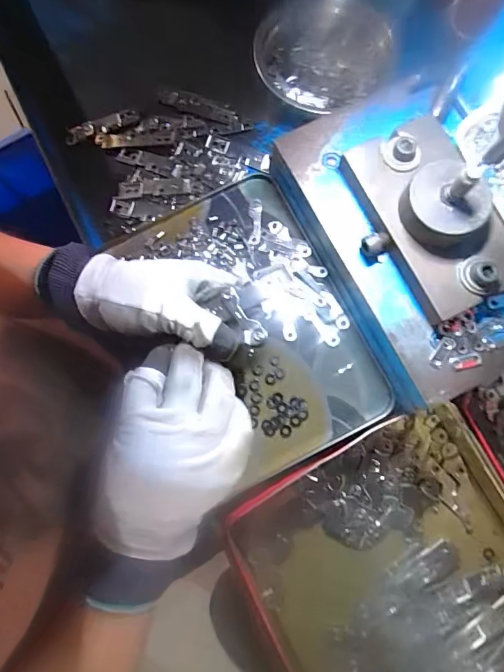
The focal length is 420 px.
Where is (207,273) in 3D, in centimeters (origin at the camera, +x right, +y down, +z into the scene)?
(-3.3, -4.7, 30.7)

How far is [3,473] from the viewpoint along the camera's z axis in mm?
236

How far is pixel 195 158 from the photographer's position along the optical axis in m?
0.456

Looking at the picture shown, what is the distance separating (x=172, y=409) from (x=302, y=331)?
16.7 cm

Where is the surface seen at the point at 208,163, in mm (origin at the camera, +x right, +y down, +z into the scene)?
(-49, -192, 454)

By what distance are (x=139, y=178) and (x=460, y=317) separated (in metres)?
0.349

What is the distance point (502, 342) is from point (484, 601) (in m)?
0.239

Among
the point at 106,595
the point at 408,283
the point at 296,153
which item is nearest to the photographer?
the point at 106,595

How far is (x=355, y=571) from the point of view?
0.389 metres

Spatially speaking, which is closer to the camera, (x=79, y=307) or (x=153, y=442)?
(x=153, y=442)

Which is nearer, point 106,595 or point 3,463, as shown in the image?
point 3,463

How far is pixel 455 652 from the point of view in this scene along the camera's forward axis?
1.237 feet

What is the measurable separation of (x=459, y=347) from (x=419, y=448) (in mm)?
126

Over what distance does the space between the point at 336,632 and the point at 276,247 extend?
0.348 m

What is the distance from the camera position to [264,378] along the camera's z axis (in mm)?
371

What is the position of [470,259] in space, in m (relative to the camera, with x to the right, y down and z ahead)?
(0.162, -0.057, 0.310)

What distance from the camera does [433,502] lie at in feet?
1.296

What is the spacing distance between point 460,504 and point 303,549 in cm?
15.2

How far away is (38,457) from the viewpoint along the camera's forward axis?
10.49 inches

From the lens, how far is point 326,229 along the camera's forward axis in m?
0.346

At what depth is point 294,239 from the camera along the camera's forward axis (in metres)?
0.388

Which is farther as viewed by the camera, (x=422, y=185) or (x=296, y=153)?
(x=296, y=153)

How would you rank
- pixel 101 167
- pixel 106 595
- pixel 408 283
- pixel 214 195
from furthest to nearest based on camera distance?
1. pixel 101 167
2. pixel 214 195
3. pixel 408 283
4. pixel 106 595
